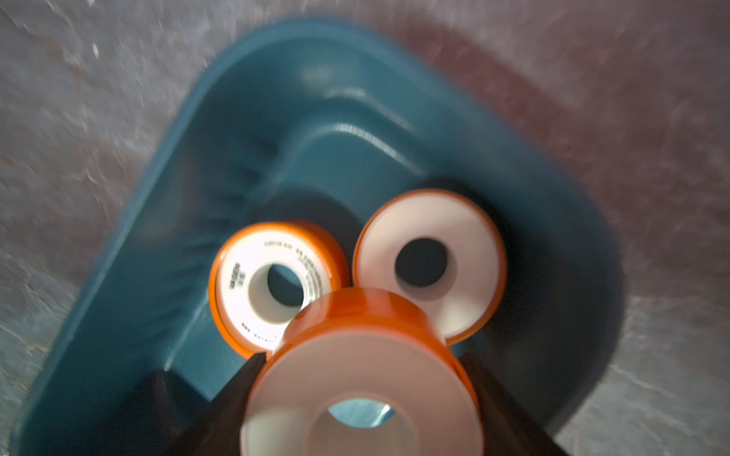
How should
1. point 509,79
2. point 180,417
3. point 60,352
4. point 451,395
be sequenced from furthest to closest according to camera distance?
point 180,417, point 509,79, point 60,352, point 451,395

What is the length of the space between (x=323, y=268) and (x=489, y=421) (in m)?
0.084

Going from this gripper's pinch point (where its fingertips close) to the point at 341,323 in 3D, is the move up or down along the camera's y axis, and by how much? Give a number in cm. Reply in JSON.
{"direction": "up", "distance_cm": 2.5}

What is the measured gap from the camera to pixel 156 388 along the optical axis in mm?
162

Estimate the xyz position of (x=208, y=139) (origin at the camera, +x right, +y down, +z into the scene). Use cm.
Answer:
(-6.3, -3.3, 10.7)

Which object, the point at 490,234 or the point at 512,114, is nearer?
the point at 490,234

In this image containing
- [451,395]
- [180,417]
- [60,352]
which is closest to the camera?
[451,395]

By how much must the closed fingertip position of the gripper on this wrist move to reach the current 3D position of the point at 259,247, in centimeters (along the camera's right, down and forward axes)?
(-5.3, -3.9, 3.8)

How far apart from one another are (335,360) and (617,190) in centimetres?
16.9

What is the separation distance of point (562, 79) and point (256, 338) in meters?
0.208

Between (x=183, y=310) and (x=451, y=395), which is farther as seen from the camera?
(x=183, y=310)

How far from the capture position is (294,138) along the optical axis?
0.146 m

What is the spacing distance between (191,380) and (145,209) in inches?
4.87

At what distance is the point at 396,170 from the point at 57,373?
0.574ft

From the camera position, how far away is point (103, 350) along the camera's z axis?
122 mm

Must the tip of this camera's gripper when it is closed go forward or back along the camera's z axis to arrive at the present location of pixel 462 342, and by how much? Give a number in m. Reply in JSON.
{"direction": "forward", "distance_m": 0.045}

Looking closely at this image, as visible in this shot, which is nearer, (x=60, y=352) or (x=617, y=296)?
(x=617, y=296)

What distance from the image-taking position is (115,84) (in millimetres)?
162

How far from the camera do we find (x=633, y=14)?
13.1cm

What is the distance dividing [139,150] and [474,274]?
211 mm

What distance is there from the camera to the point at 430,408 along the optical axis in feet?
0.228

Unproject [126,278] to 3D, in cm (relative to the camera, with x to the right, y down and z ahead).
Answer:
(-10.2, 2.3, 11.2)

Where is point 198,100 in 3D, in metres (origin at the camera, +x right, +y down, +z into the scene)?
(-0.058, -0.041, 0.092)

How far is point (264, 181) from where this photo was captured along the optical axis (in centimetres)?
15.1

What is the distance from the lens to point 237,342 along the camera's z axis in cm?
13.6

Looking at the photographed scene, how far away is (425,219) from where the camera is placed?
12.2 centimetres

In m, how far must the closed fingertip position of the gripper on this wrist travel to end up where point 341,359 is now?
0.031
